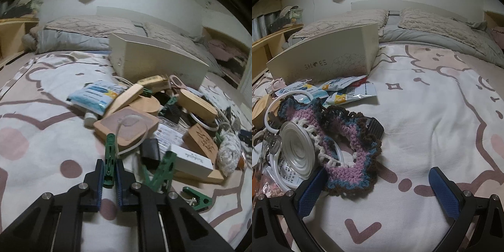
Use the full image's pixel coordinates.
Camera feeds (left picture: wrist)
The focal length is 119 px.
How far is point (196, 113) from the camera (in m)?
0.17
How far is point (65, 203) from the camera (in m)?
0.06
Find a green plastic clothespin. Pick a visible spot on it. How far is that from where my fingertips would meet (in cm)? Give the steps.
Where the fingertips would meet: at (108, 163), depth ≈ 13.1 cm
Green plastic clothespin: at (109, 159), depth ≈ 11.7 cm
Forward = object depth − fingertip depth = 11.7 − 13.1 = -1.4 cm
Right of the fingertips ≈ 0.2 cm
Down from the fingertips ≈ -0.8 cm
Distance = √(forward² + right² + down²) = √((-1.4)² + 0.2² + (-0.8)²) = 1.6 cm
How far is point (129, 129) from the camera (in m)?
0.14
